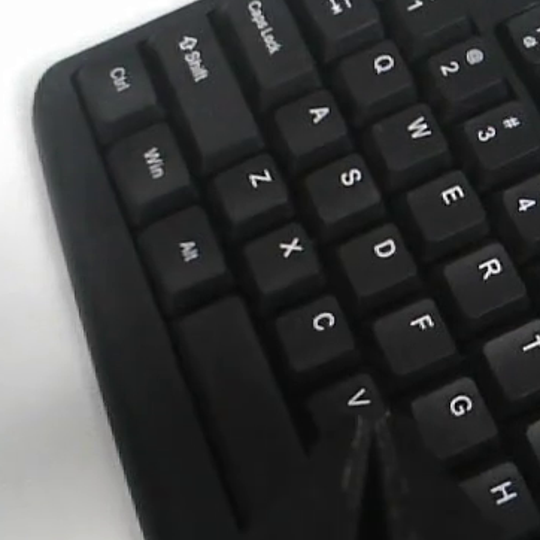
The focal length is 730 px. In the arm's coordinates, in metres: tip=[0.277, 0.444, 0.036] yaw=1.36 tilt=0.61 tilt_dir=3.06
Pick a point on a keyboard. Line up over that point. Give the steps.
Keyboard: pixel (393, 257)
Spot straight below the gripper: (377, 504)
Error right in the picture ≈ 0.003 m
Error up in the picture ≈ 0.053 m
Picture right, in the arm's axes = (cos(yaw), sin(yaw)) = (cos(1.36), sin(1.36)) = (0.209, 0.978)
Picture up, in the arm's axes = (-sin(yaw), cos(yaw)) = (-0.978, 0.209)
Move = error right × picture right + error up × picture up = 0.003 × (0.209, 0.978) + 0.053 × (-0.978, 0.209) = (-0.051, 0.014) m
Target = tip + move = (0.277, 0.444) + (-0.051, 0.014) = (0.226, 0.458) m
Length of the move = √((-0.051)² + 0.014²) = 0.053 m
Lined up before moving (within 0.02 m)? 0.053 ≥ 0.02, so no
